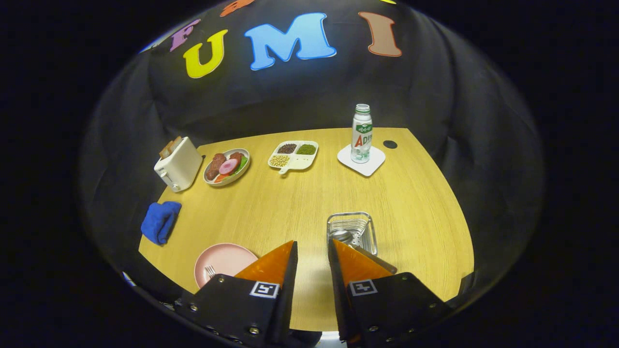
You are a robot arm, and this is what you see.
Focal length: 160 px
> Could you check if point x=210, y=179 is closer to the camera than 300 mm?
nope
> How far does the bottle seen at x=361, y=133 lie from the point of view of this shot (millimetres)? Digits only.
403
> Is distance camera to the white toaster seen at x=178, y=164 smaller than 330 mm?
nope
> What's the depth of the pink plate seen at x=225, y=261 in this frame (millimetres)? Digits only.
278
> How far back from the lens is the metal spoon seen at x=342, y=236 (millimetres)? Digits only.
281
